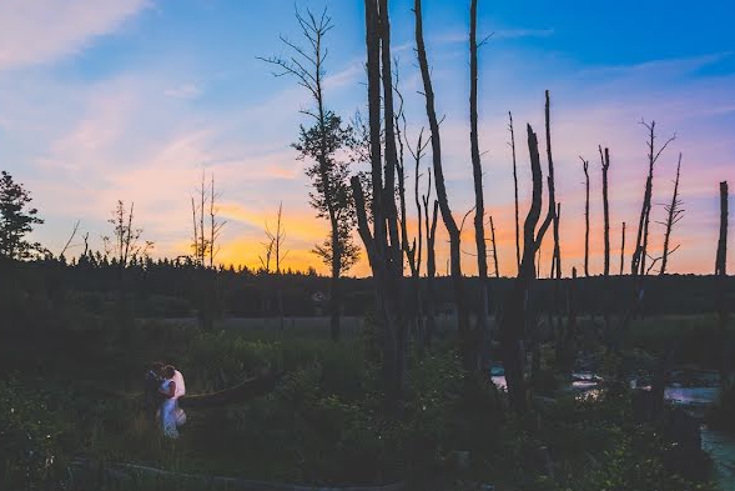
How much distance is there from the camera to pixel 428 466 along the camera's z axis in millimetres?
6965

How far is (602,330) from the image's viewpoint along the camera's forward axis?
32880 millimetres

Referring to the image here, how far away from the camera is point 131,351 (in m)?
10.9

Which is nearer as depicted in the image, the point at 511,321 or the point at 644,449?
the point at 644,449

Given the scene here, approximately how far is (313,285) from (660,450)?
49.3 m

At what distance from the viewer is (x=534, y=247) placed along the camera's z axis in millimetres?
10542

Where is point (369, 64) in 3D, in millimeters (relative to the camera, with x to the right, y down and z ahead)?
(28, -3080, 10327)

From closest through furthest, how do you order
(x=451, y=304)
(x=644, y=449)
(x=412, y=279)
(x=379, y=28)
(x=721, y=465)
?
1. (x=644, y=449)
2. (x=721, y=465)
3. (x=379, y=28)
4. (x=412, y=279)
5. (x=451, y=304)

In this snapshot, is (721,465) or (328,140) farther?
(328,140)

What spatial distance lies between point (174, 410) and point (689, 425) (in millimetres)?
7141

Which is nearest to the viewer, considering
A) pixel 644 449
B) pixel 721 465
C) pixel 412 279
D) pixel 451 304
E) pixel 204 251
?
pixel 644 449

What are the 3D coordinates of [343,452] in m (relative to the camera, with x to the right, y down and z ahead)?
(-0.30, 2.57, 7.13)

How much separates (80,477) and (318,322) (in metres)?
28.6

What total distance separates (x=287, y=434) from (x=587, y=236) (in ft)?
83.4

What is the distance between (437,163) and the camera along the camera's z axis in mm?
12781

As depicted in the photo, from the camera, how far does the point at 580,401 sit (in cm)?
1136

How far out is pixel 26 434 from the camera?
5312mm

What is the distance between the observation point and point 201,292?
2384cm

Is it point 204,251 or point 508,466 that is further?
point 204,251

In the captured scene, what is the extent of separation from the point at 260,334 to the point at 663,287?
49665 millimetres

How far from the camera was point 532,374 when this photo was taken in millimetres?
11918

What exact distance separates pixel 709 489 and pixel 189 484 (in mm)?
5093

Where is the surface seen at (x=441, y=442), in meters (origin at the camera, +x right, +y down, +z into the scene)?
(0.95, 2.57, 7.54)
